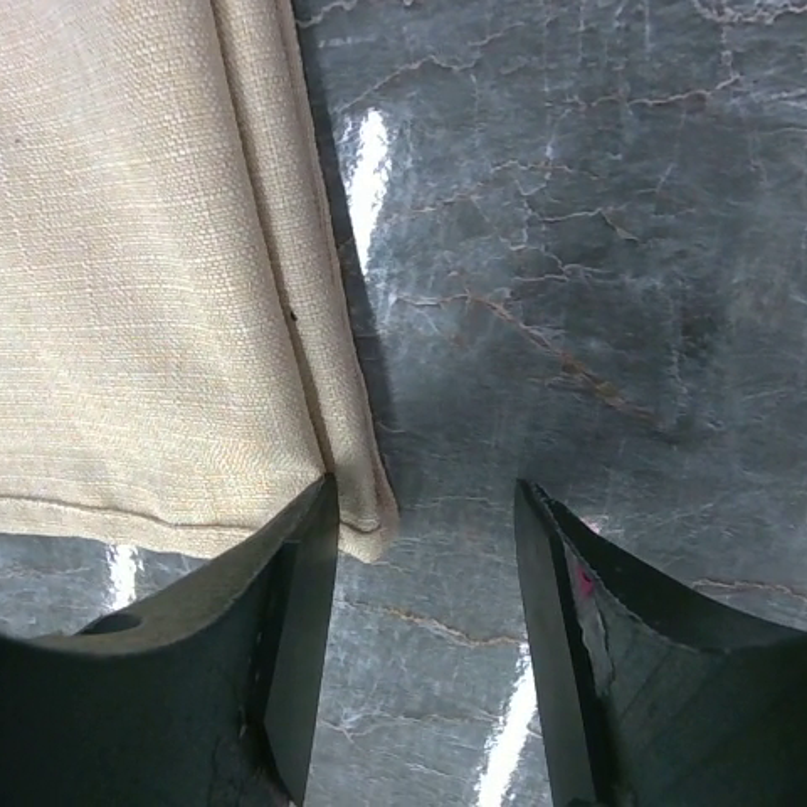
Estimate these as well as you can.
So if I just push forward from here, do I pass within 4 centimetres of the cloth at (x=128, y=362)? (yes/no) -> No
From the tips of the fingers, how far forward along the approach axis is the cloth? In centimetres, please. -> Estimated 3 centimetres.
